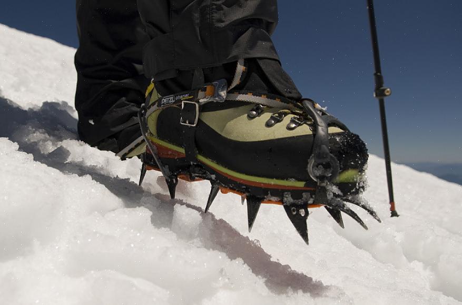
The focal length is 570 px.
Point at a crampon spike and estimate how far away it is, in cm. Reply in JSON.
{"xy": [298, 219], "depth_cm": 65.2}
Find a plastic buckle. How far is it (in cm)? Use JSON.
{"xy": [217, 92], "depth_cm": 71.0}
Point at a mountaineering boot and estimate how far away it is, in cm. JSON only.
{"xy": [252, 140], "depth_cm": 68.1}
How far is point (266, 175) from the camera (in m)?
0.67
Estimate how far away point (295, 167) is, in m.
0.65
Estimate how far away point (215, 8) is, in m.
0.70
